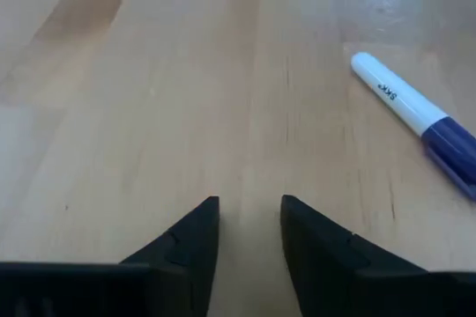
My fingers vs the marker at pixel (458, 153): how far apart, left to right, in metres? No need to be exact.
right 0.08
